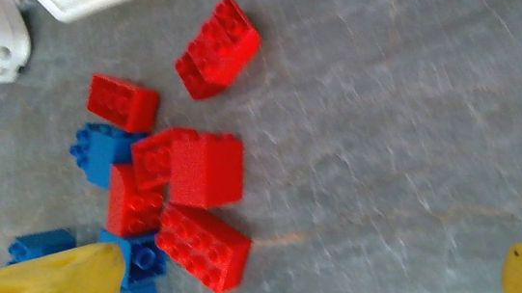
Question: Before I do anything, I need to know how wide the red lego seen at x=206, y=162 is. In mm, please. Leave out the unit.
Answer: 42

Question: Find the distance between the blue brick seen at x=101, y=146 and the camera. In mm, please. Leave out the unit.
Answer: 276

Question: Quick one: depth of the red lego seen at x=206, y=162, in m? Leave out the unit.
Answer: 0.216

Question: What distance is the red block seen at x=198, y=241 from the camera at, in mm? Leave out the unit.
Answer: 228

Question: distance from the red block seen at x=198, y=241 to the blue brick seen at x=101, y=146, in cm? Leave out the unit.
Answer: 11.3

